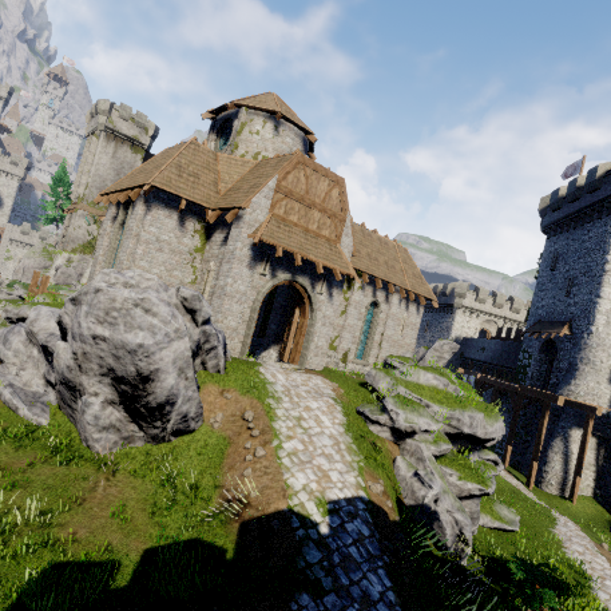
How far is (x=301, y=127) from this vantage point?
72.0 ft

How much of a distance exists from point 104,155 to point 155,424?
51802 mm

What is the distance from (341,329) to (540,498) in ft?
51.0

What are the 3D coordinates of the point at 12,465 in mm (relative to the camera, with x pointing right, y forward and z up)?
(-8085, 11315, -4404)

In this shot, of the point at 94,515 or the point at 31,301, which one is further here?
the point at 31,301

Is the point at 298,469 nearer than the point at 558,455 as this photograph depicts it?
Yes

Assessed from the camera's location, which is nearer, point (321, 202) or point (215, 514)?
point (215, 514)

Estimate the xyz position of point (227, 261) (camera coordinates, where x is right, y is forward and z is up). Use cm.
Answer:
(-322, 1722, 183)

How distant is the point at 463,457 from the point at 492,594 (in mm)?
4951

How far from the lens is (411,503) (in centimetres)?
1377

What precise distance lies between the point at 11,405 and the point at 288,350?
11.2m

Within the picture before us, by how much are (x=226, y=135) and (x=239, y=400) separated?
1484cm

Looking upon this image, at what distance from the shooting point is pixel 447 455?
55.2ft

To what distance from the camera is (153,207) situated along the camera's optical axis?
56.9 feet

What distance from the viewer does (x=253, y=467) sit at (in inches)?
462

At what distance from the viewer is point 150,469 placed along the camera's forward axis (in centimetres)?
1232

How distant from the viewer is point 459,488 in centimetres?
1569

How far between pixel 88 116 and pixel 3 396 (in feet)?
181

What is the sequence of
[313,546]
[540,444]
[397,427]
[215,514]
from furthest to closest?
[540,444] → [397,427] → [215,514] → [313,546]

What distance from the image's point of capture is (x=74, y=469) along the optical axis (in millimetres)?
11804

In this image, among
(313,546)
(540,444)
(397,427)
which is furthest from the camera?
(540,444)

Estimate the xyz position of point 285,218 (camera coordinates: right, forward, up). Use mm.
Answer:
(-919, 18219, 3758)

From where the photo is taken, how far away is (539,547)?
1737 centimetres
